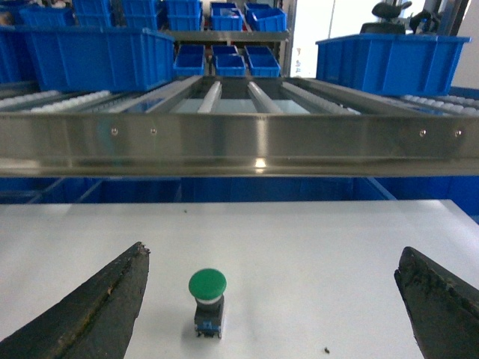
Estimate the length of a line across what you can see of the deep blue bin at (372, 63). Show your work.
Physical size ≈ 49.7 cm
Opposite edges: (317, 62), (456, 66)
Size in the image = √((456 − 317)² + (66 − 62)²) = 139 px
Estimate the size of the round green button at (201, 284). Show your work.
Physical size ≈ 3.7 cm
Opposite edges: (188, 284), (226, 284)
Size in the image = 226 − 188 = 38 px
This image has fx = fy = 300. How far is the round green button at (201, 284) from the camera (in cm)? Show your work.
Distance = focal length × physical size / size in the image = 300 × 3.7 / 38 = 29.2 cm
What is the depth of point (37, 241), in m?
0.45
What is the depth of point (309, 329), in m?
0.34
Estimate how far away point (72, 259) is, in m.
0.42
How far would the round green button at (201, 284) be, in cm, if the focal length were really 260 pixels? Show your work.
Distance = focal length × physical size / size in the image = 260 × 3.7 / 38 = 25.3 cm
